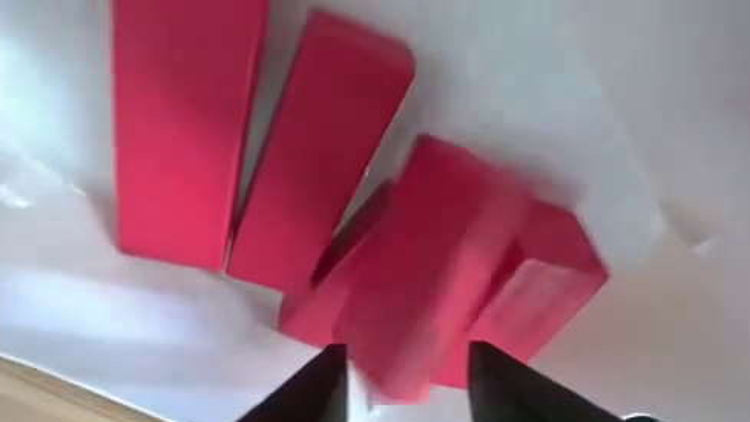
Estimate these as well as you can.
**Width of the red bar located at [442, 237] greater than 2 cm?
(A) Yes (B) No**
(A)

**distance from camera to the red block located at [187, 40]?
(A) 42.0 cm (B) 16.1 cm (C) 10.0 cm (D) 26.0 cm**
(C)

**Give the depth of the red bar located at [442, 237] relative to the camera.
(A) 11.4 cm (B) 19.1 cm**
(A)

